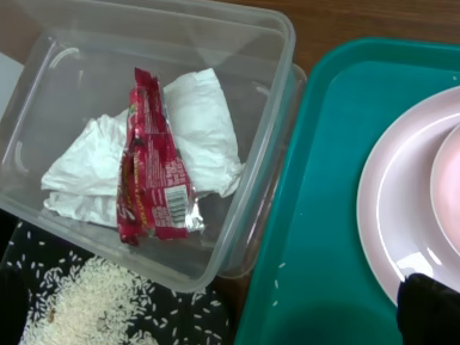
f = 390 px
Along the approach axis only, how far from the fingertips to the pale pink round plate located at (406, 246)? 5.8 inches.
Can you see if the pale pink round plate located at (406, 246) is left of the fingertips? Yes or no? No.
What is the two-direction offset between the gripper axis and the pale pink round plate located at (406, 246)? 5.4 inches right; 4.3 inches down.
